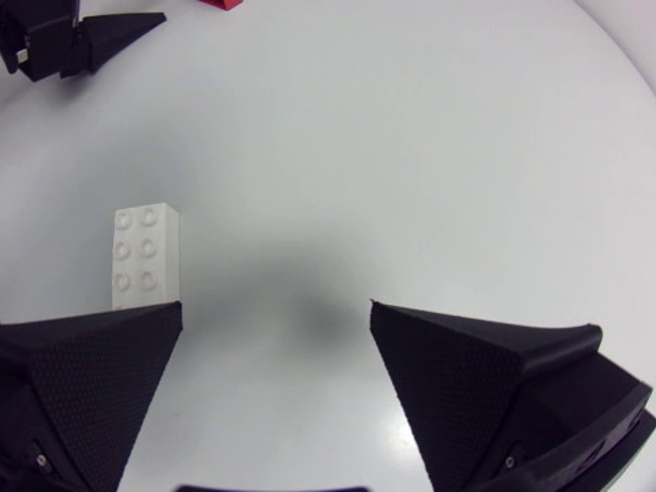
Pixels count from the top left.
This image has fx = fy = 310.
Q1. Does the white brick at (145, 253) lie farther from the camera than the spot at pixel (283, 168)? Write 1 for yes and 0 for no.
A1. 0

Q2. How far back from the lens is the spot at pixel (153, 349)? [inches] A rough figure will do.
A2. 3

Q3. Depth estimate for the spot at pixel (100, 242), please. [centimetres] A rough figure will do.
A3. 15

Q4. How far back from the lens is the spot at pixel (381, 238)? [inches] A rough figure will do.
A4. 6

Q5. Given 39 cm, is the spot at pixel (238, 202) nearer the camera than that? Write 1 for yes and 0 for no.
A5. 1

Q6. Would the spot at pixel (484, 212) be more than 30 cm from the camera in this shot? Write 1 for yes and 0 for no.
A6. 0

